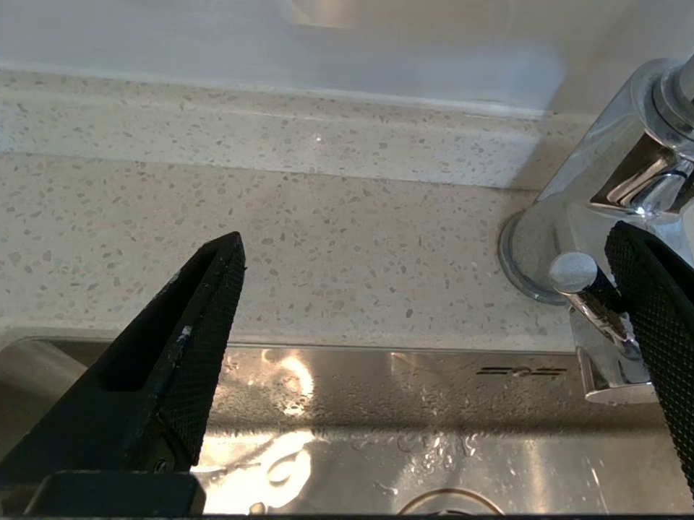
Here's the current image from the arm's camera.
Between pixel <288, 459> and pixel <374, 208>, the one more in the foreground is pixel <374, 208>.
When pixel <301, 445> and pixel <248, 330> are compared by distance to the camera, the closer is pixel <248, 330>.
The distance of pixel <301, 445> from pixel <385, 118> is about 26 centimetres.
